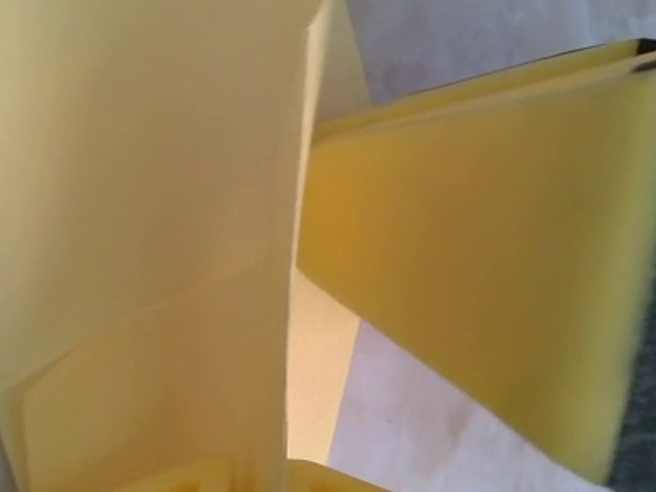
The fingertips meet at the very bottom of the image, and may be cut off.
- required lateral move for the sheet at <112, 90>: left
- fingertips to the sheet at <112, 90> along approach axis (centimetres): 2.3
